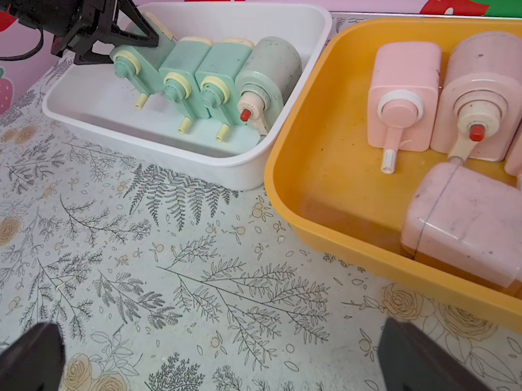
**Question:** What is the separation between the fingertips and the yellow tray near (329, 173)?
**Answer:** 0.277 meters, roughly.

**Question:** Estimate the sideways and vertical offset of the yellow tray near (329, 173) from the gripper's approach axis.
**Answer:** Move 0.112 meters right and 0.083 meters down.

